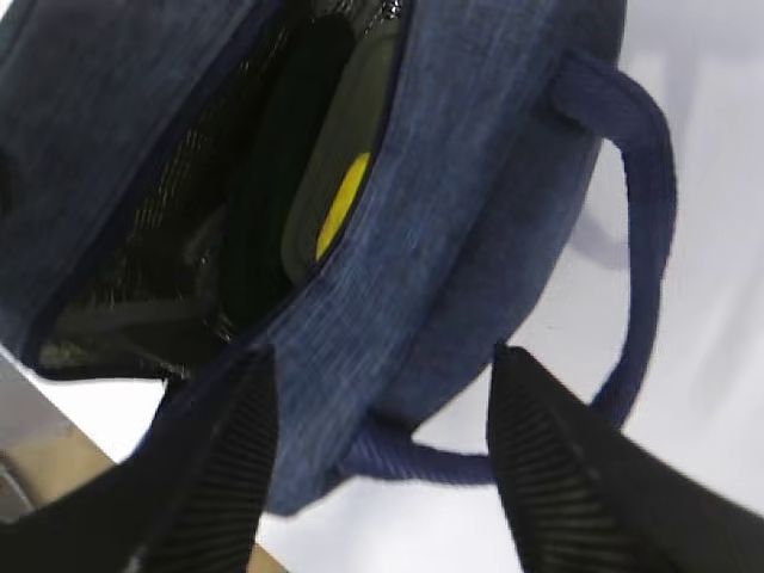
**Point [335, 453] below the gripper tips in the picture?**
yes

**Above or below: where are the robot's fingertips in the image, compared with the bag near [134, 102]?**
below

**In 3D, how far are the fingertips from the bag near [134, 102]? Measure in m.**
0.136

